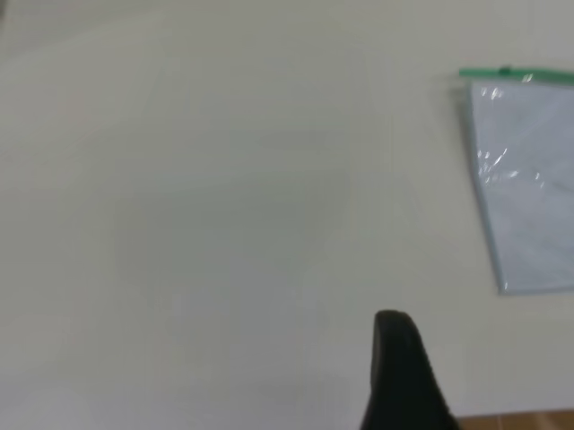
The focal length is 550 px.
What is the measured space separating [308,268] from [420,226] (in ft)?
0.377

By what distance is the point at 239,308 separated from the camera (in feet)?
1.629

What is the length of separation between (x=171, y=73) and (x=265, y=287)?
26.7 centimetres

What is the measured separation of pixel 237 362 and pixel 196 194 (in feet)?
0.555

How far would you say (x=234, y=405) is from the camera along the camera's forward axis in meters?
0.464

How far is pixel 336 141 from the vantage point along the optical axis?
56.6cm

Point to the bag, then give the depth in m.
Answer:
(528, 198), 0.535 m

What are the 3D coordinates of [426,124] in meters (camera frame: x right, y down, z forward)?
(0.138, -0.102, 0.573)

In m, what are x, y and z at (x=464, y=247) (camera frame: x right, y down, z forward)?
(0.160, 0.025, 0.517)

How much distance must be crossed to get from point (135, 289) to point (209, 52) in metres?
0.279

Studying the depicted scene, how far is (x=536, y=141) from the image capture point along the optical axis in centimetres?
56.0

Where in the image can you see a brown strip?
[520,419]

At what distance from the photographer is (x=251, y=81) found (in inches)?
23.55

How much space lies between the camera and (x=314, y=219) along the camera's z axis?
531mm

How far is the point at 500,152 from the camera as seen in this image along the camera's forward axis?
21.87 inches

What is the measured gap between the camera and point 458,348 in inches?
18.92
